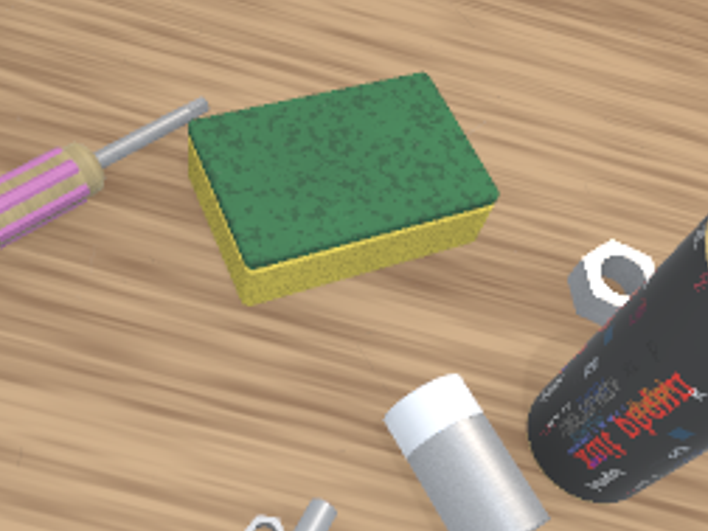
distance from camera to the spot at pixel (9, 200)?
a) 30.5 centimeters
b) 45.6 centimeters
a
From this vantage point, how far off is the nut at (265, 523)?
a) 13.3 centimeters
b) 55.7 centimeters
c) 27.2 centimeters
c
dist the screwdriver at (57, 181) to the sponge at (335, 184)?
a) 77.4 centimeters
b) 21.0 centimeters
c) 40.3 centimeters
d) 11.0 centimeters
d
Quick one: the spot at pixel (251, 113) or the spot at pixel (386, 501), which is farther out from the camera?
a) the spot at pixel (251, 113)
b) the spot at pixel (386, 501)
a
